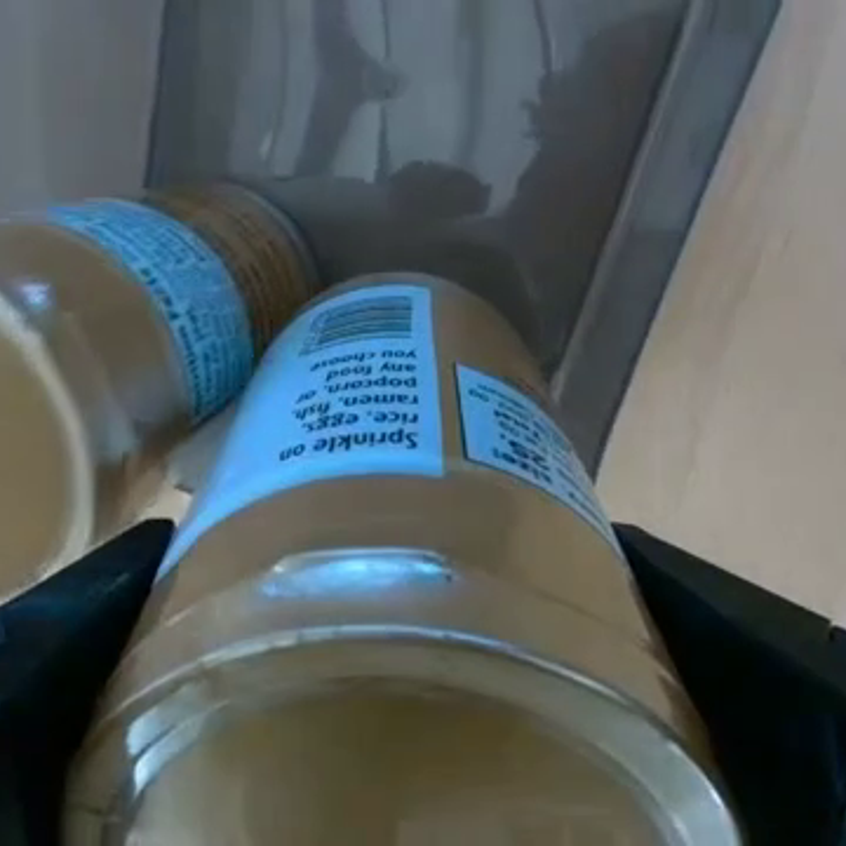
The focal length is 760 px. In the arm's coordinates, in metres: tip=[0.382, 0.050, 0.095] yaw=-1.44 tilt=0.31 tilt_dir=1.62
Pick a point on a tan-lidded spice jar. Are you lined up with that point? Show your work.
Tan-lidded spice jar: pixel (386, 586)
Where the gripper would land: (387, 564)
Offset right in the image ≈ 0.009 m
Offset up in the image ≈ 0.021 m, ignoring height (the point only appears below the landing spot because of the viewpoint)
Image right, in the arm's axes = (cos(yaw), sin(yaw)) = (cos(-1.44), sin(-1.44)) = (0.130, -0.991)
Image up, in the arm's axes = (-sin(yaw), cos(yaw)) = (0.991, 0.130)
Move = offset right * image right + offset up * image up = 0.009 * (0.130, -0.991) + 0.021 * (0.991, 0.130) = (0.022, -0.006) m
Target = tip + move = (0.382, 0.050) + (0.022, -0.006) = (0.404, 0.044) m
Length of the move = sqrt(0.022^2 + (-0.006)^2) = 0.023 m
Lined up (within 0.02 m)? 0.023 >= 0.02, so no
